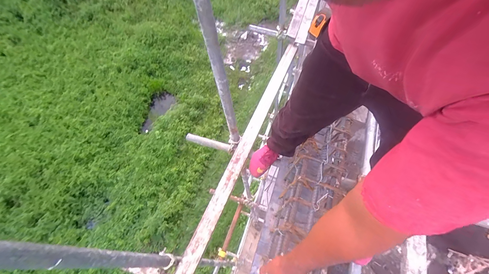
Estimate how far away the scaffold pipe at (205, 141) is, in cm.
134.9
